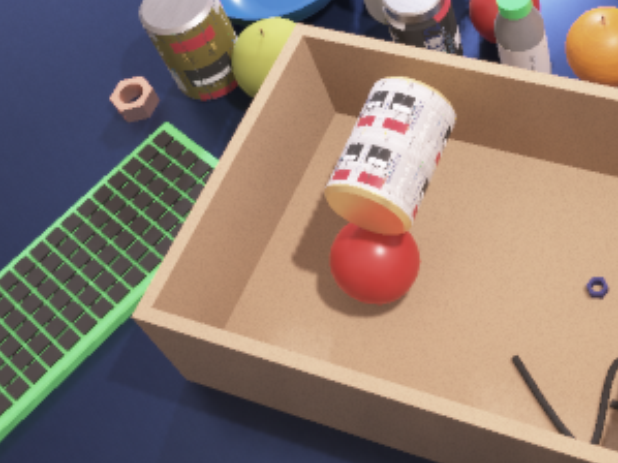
The depth of the can at pixel <191, 36> is 1103 millimetres.
Between the surface at <418, 288> and the surface at <356, 15>, the nearer to the camera turns out to be the surface at <418, 288>.
The depth of the jar at pixel <420, 11> is 1039 millimetres.
The camera sees the surface at <85, 315> at a depth of 1074 millimetres.
The distance between the lens and the surface at <184, 178> is 1122 millimetres.
